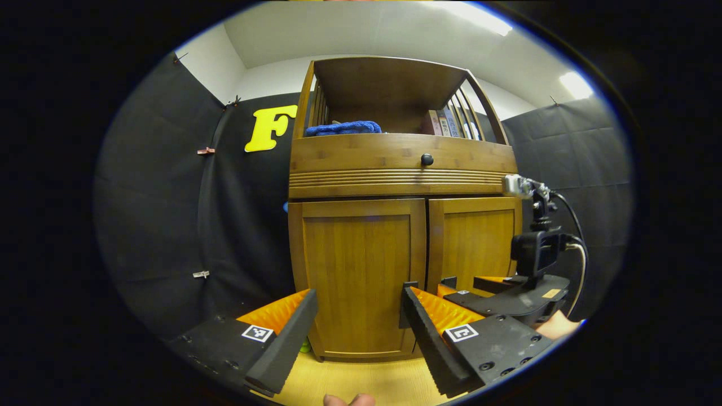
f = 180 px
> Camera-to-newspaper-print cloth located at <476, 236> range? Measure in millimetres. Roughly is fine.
not in frame
> Find the blue cloth. Give the pixel, then the depth in millimetres.
<344, 128>, 416 millimetres
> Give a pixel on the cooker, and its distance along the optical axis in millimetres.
not in frame
> Give the pixel coordinates of the cabinet.
<403, 226>
